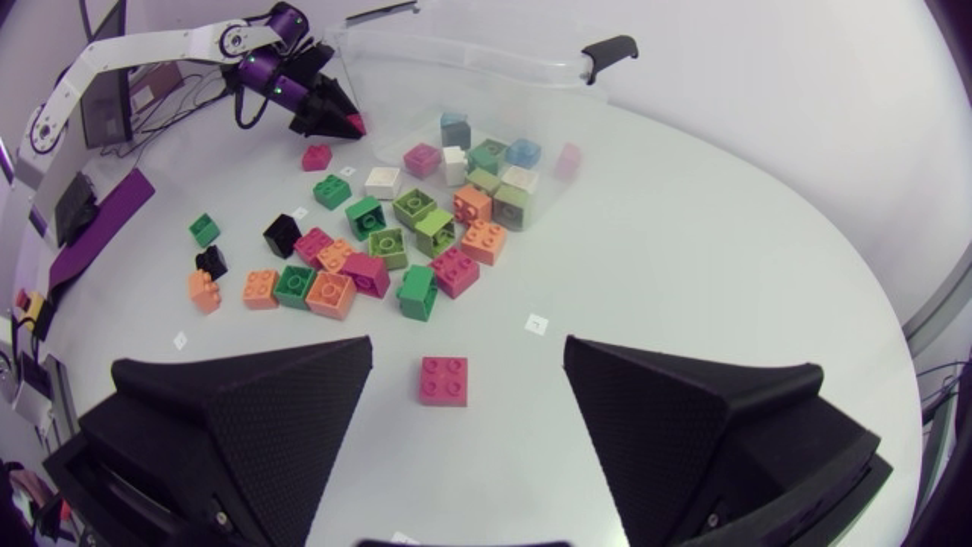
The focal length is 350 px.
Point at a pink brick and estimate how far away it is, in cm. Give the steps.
Position in the image: (362, 268)
Edge pixels: (343, 268), (390, 280)
Apparent size = sqrt((390 - 343)**2 + (280 - 268)**2) = 49 px
Actual size ~ 4.0 cm
Depth = focal length * actual size / apparent size = 350 * 4.0 / 49 = 28.6 cm
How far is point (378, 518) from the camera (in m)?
0.17
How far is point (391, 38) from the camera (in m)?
0.24
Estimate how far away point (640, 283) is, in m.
0.29
